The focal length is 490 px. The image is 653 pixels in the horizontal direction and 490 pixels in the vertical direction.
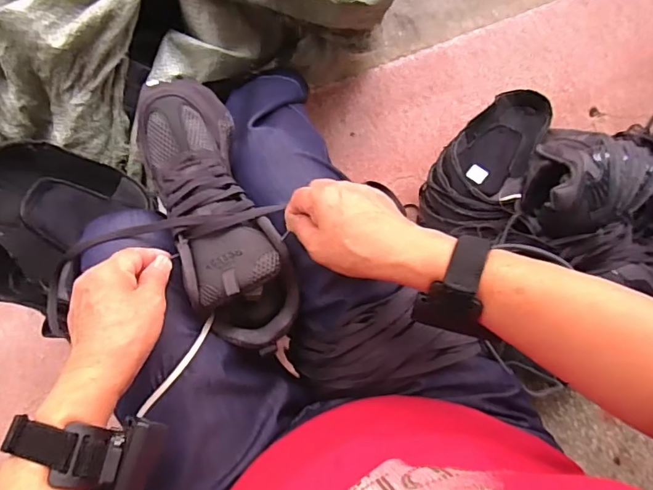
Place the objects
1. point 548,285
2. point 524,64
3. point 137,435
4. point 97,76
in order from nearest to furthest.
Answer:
point 548,285
point 137,435
point 97,76
point 524,64

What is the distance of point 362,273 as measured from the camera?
0.340m

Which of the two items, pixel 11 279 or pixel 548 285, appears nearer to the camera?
pixel 548 285

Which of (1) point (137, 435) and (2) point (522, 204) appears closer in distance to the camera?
(1) point (137, 435)

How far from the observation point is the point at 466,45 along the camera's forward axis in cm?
89.7

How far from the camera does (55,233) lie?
0.615 metres

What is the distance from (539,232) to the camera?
2.325 feet

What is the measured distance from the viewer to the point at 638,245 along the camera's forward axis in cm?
72.1

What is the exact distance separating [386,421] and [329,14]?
515 millimetres

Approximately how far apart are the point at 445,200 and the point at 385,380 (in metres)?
0.419

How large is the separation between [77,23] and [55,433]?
0.453 meters

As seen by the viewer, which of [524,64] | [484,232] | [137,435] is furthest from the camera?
[524,64]

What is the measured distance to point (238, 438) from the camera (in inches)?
16.93

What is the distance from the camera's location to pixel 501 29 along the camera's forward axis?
35.82 inches

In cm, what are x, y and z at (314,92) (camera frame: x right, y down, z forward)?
(-2.2, -27.6, 88.3)

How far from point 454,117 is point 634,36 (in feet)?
1.245

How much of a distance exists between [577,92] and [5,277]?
3.206 ft

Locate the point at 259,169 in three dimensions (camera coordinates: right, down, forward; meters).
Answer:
(-0.062, -0.070, 0.452)

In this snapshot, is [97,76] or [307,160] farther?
[97,76]

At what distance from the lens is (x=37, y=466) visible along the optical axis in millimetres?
280

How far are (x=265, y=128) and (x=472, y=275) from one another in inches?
9.91

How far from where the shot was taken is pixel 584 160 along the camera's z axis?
2.146 feet

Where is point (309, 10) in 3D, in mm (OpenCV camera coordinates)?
(-22, -299, 624)
